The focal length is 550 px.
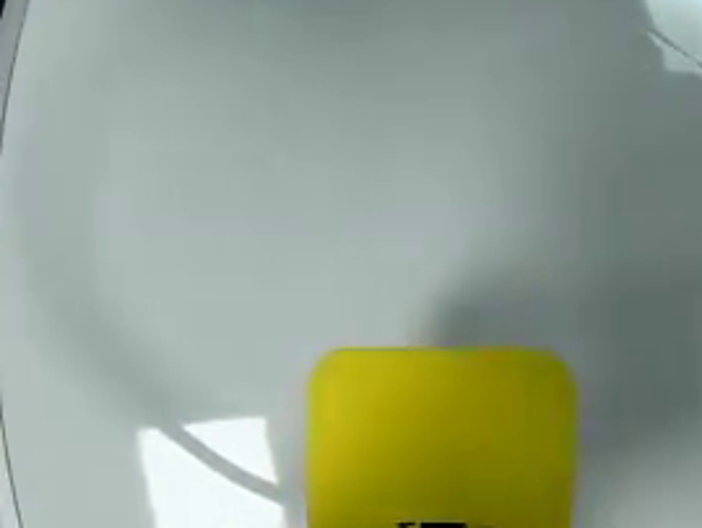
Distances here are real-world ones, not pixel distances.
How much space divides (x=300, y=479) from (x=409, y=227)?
9.2 centimetres

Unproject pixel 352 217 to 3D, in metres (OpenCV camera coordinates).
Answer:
(0.000, -0.016, 0.185)

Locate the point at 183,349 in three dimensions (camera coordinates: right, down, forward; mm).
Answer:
(-59, 28, 184)

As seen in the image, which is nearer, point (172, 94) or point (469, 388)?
point (469, 388)

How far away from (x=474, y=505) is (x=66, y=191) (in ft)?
0.63

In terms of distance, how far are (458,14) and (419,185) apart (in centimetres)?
7.4

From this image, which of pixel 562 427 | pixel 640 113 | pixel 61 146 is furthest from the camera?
pixel 61 146

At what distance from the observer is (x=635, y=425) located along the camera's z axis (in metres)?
0.17

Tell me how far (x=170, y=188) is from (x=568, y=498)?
0.17 meters

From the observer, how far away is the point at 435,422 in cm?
8.7

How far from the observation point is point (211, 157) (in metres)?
0.19

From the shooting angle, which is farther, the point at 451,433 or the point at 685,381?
the point at 685,381

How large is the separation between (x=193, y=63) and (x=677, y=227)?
7.61 inches

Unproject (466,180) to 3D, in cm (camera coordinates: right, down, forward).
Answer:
(3.9, -2.9, 18.4)

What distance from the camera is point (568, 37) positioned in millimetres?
190

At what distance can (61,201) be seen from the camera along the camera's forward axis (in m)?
0.20

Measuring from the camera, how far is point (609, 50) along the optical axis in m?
0.19

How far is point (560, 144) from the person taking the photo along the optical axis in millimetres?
183

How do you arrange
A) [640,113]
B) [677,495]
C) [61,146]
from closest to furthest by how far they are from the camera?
[677,495]
[640,113]
[61,146]

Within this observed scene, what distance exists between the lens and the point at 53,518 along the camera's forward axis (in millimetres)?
180

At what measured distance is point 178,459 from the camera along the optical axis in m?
0.18

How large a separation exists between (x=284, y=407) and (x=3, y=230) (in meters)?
0.14

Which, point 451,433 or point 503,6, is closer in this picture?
point 451,433
